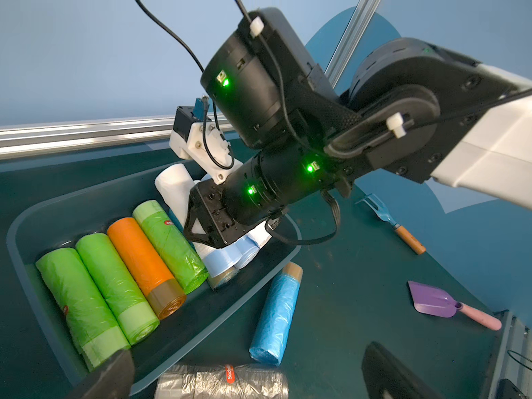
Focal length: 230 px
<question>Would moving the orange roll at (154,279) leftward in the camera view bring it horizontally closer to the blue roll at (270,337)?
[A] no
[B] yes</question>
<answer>A</answer>
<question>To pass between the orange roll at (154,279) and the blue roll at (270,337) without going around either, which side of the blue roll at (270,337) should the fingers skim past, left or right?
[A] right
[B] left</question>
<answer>B</answer>
